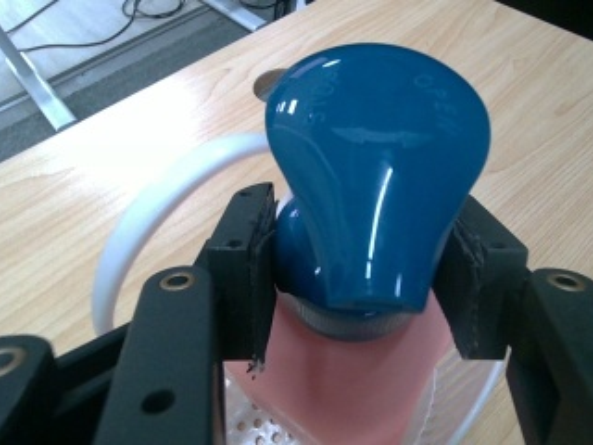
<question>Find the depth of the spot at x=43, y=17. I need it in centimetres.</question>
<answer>Roughly 169.1 cm</answer>
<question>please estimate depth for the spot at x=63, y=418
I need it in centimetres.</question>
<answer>Roughly 6.3 cm</answer>
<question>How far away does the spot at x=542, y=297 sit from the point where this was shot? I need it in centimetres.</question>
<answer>Roughly 6.7 cm</answer>
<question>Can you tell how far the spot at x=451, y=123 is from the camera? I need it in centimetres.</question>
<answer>Roughly 7.4 cm</answer>
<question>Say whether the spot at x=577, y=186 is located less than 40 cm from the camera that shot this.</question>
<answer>Yes</answer>
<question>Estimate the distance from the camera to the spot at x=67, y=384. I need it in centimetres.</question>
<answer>Roughly 6.8 cm</answer>
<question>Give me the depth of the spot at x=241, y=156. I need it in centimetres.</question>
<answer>Roughly 11.8 cm</answer>
